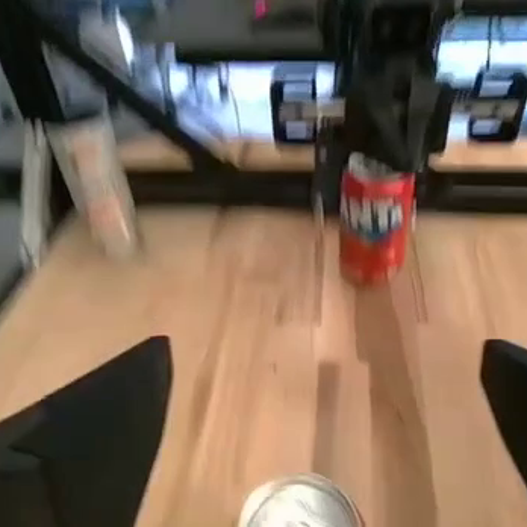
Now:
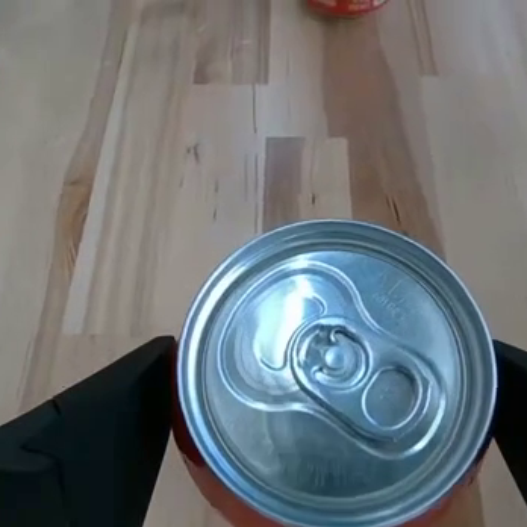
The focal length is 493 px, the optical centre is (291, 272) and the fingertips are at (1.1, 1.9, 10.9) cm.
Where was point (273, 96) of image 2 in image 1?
[323, 334]
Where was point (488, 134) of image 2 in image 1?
[460, 365]
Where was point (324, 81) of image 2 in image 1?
[356, 325]
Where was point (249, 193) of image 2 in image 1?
[306, 395]
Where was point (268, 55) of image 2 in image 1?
[321, 305]
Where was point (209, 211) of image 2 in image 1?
[281, 404]
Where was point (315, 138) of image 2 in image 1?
[349, 363]
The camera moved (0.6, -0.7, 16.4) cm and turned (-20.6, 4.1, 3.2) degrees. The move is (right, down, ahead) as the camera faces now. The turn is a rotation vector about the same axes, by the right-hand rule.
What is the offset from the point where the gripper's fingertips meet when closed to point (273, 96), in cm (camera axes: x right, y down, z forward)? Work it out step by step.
In image 1: (323, 334)
Lens distortion: small
Corrected for the turn = (323, 334) rotated by (20.6, -4.1, -3.2) degrees = (286, 153)
Parallax in y = 153 - 96 = 57 px
Pixels from centre = 153 - 272 = -119 px
Depth = (focal length · move down - pixels from centre · move ahead) / parallax = (493 · (-0.7) - (-119) · 16.4) / 57 = (-345.1 - (-1951.6)) / 57 = 1606.5 / 57 = 28.2 cm
Right of the camera = (x - centre x) · depth / focal length = (273 - 291) · 28.2 / 493 = -1.0 cm
Down from the camera = (y - centre y) · depth / focal length = (96 - 272) · 28.2 / 493 = -10.1 cm
Offset = (right, down, depth) - fingertips = (-1.0, -10.1, 28.2) - (1.1, 1.9, 10.9) = (-2.1, -12.0, 17.3) cm
Is that point where the fingertips would close? no
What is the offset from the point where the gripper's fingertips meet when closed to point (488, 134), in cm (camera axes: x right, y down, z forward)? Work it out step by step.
In image 1: (460, 365)
Lens distortion: small
Corrected for the turn = (460, 365) rotated by (20.6, -4.1, -3.2) degrees = (421, 177)
Parallax in x = 421 - 488 = -67 px
Pixels from centre = 421 - 291 = 130 px
Depth = (focal length · move right - pixels from centre · move ahead) / parallax = (493 · 0.6 - 130 · 16.4) / (-67) = (295.8 - 2132) / (-67) = -1836.2 / (-67) = 27.4 cm
Right of the camera = (x - centre x) · depth / focal length = (488 - 291) · 27.4 / 493 = 10.9 cm
Down from the camera = (y - centre y) · depth / focal length = (134 - 272) · 27.4 / 493 = -7.7 cm
Offset = (right, down, depth) - fingertips = (10.9, -7.7, 27.4) - (1.1, 1.9, 10.9) = (9.8, -9.6, 16.5) cm
Is that point where the fingertips would close? no
